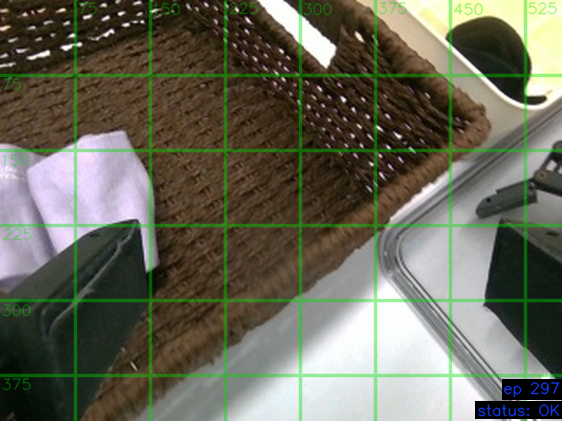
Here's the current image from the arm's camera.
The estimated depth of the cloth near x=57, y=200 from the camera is 20 cm.
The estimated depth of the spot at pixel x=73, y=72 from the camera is 28 cm.
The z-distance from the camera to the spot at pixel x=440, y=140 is 19 cm.
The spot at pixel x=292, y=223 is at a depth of 26 cm.
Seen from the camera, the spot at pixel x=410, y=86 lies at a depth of 19 cm.
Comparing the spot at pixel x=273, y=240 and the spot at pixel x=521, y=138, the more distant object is the spot at pixel x=521, y=138.
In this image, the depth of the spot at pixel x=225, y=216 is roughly 26 cm.
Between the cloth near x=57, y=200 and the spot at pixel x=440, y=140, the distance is 20 cm.
